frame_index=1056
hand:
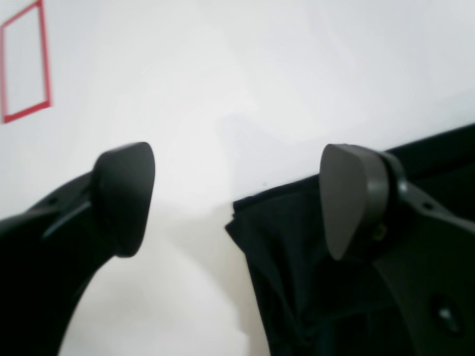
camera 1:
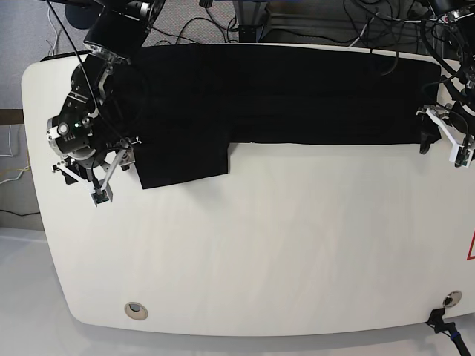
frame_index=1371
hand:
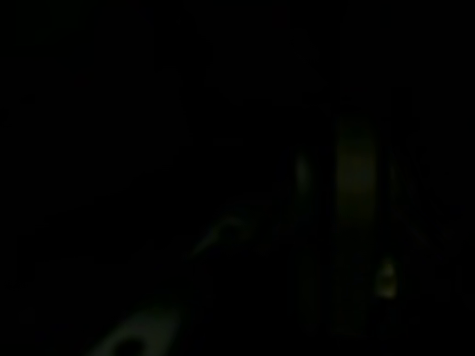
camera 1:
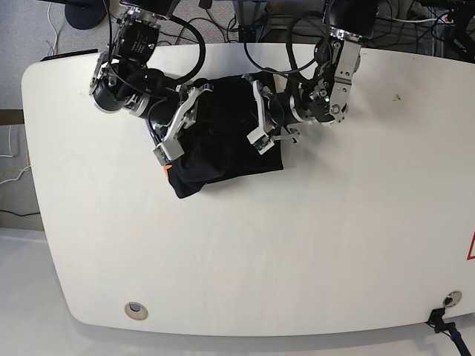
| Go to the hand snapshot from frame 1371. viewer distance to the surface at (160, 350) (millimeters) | 65 |
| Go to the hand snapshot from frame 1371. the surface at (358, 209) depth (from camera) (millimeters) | 91 |
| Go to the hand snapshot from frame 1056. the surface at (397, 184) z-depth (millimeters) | 72 |
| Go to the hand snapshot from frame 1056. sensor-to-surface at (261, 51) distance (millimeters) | 247 |
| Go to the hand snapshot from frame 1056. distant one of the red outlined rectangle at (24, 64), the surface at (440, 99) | red outlined rectangle at (24, 64) |
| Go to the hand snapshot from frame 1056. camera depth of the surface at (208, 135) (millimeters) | 254 |
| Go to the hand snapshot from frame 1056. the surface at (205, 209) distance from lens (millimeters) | 243 |
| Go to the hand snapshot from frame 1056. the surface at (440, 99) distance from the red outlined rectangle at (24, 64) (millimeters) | 505 |
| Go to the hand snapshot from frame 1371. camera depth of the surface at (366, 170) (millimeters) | 91 |
